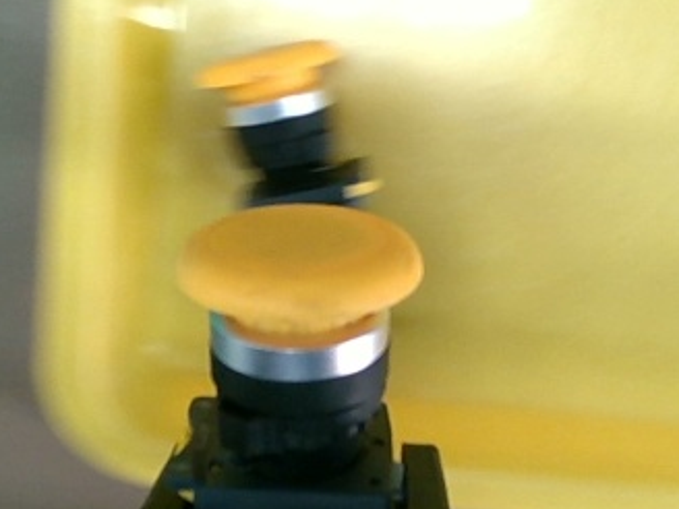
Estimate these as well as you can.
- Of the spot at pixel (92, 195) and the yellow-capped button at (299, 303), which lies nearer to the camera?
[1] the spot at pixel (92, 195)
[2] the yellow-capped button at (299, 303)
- 2
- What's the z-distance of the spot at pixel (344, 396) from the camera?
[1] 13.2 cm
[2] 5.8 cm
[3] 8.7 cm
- 1
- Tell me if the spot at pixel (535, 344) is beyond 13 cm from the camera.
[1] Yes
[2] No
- 1
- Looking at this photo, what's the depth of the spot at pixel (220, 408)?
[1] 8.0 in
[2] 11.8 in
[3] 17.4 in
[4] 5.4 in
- 4
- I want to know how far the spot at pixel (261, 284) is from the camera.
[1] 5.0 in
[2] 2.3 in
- 1
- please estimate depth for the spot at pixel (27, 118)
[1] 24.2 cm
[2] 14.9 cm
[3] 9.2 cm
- 1
